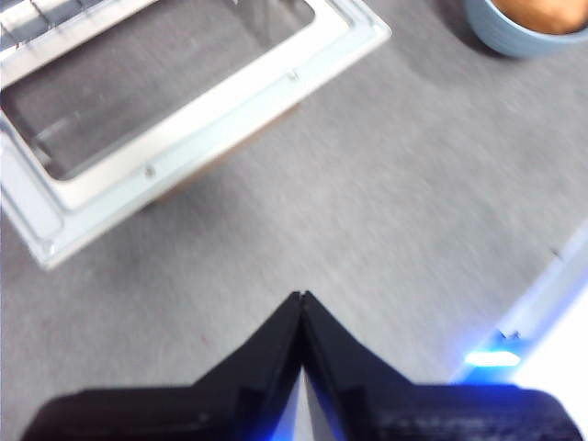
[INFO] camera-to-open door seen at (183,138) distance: 28.2 centimeters.
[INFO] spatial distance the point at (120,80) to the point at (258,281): 19.7 centimeters.
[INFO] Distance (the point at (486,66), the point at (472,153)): 8.6 centimeters.
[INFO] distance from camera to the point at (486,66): 37.1 centimeters.
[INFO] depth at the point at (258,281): 30.9 centimeters.
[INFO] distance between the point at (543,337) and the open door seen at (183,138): 30.3 centimeters.
